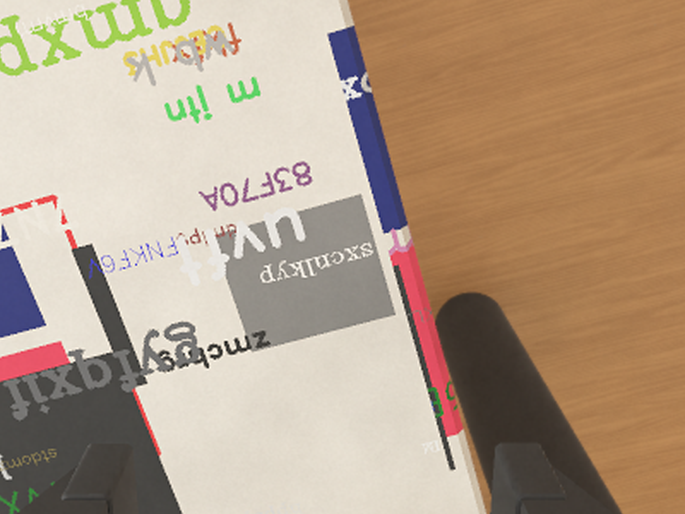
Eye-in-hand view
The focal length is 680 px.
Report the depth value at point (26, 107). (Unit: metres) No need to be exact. 0.16 m
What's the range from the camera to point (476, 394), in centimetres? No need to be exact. 69 cm
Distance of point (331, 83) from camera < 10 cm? Nope
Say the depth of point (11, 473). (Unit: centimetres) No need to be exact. 19 cm
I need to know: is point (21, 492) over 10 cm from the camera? Yep
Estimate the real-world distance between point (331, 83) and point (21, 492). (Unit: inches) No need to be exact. 6 in
